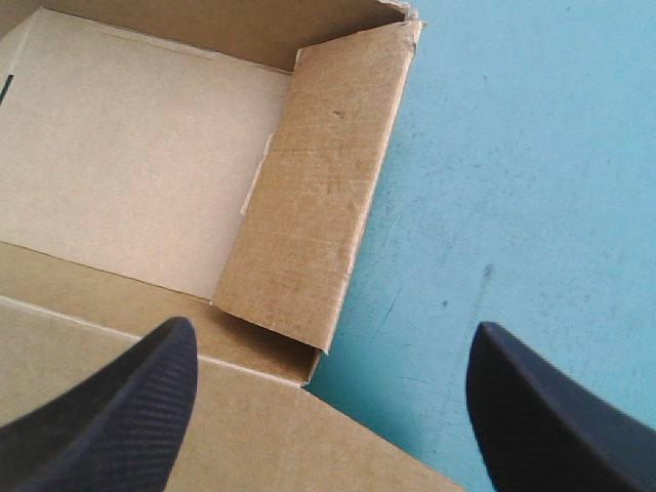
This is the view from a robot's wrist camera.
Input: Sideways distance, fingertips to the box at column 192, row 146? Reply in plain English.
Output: The lateral move that lines the hand up with the box is 99 mm left.
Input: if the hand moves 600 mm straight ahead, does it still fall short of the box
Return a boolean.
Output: False
